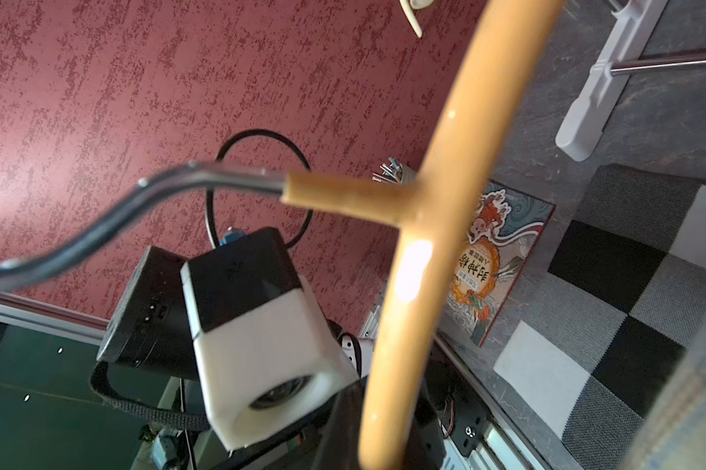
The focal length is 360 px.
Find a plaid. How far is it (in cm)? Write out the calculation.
Location: (660, 234)
Endpoints: (544, 421), (692, 179)
Apparent size = sqrt((692 - 544)^2 + (421 - 179)^2) = 284 px
True size: about 30.4 cm
Depth = focal length * true size / apparent size = 360 * 30.4 / 284 = 38.5 cm
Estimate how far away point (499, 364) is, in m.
0.508
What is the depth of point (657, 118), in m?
0.458
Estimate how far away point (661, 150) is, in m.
0.439
